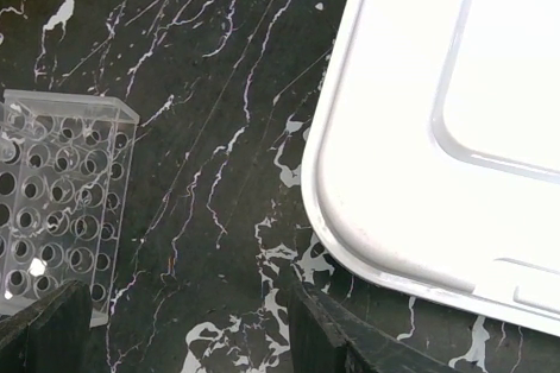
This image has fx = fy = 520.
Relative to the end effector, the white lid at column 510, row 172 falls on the right.
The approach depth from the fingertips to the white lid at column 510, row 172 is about 0.015 meters.
